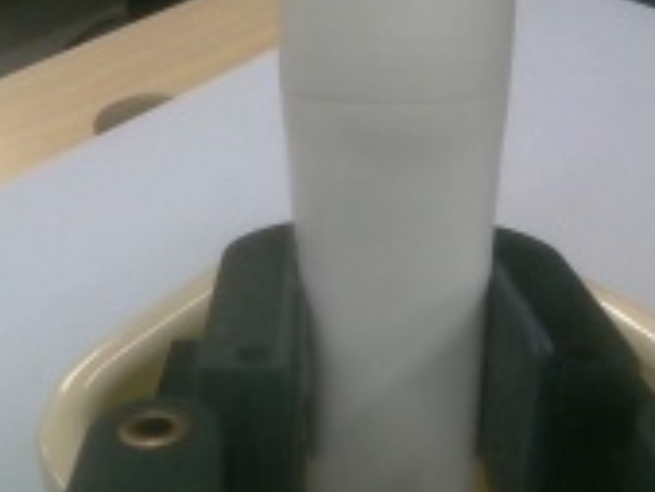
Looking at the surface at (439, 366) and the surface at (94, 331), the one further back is the surface at (94, 331).
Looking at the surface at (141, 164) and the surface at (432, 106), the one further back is the surface at (141, 164).
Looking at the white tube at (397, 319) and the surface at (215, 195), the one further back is the surface at (215, 195).
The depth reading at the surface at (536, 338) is 8.0cm.
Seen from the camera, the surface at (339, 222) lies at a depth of 8.9cm.
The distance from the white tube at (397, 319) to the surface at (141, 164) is 25.7cm.
